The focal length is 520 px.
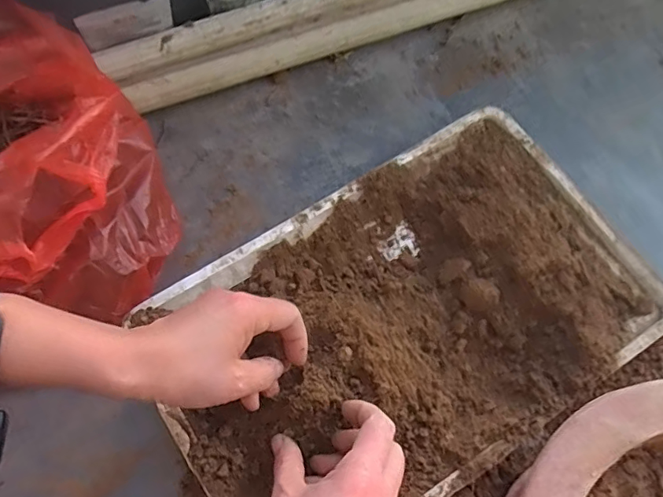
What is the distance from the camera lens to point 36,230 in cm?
35.5

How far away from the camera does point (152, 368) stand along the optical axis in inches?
10.91

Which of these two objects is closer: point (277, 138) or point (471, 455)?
point (471, 455)

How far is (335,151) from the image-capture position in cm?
51.3

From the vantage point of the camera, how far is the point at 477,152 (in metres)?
0.49

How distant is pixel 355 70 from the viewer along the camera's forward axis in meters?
0.55

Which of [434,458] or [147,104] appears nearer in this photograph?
[434,458]

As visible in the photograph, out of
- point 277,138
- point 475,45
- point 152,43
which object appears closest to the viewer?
point 152,43

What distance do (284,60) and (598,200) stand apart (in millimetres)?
323

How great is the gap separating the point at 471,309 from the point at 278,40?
0.31m

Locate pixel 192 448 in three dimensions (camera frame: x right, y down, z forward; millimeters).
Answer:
(-100, 144, 358)

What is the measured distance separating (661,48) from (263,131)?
0.42m

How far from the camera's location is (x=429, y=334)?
16.31 inches

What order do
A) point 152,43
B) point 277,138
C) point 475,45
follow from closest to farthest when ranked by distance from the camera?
point 152,43 < point 277,138 < point 475,45

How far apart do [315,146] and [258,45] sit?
0.357 ft

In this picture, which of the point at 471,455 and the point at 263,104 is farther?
the point at 263,104

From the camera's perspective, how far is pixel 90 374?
26.1 centimetres

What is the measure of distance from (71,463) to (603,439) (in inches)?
14.44

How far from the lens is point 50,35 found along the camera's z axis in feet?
1.30

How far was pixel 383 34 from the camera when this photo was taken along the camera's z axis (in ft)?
1.82

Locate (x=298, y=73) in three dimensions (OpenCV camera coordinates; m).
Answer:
(-0.035, -0.174, 0.539)

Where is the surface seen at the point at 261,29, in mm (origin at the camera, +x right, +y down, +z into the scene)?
(-67, -202, 500)

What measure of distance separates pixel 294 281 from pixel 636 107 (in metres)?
0.39
